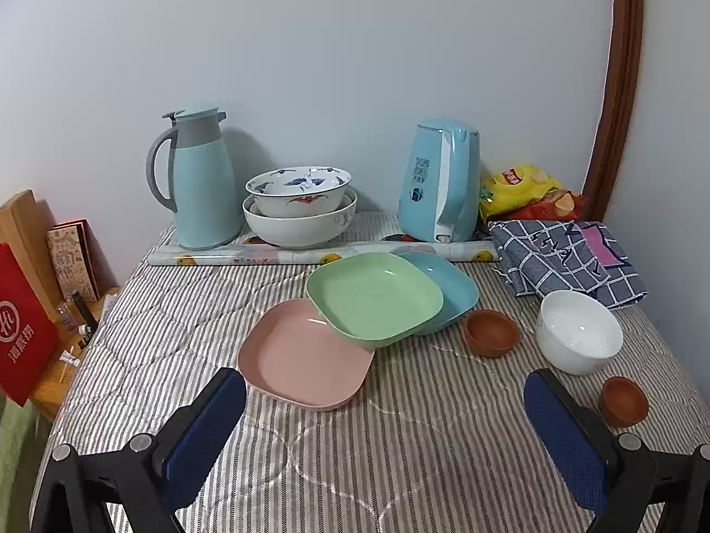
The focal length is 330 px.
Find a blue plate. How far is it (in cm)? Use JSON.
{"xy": [459, 288], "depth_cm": 45.8}
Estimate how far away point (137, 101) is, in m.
0.46
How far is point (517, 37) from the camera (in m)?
0.51
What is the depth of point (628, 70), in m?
0.49
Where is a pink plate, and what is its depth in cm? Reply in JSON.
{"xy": [293, 357], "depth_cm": 36.1}
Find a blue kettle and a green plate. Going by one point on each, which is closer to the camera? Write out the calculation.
Blue kettle: at (444, 152), depth ≈ 48.7 cm
Green plate: at (374, 299), depth ≈ 40.8 cm
Comparison: 40.8 < 48.7
Answer: green plate
